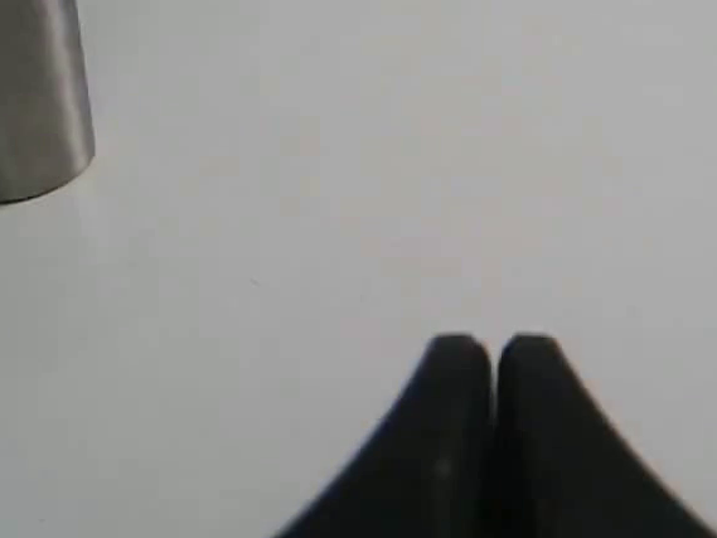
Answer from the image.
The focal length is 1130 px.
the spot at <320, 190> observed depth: 18.4 in.
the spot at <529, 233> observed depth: 17.2 in.
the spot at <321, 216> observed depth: 17.8 in.
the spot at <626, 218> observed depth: 17.4 in.
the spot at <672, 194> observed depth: 17.9 in.
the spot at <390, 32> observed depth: 23.0 in.
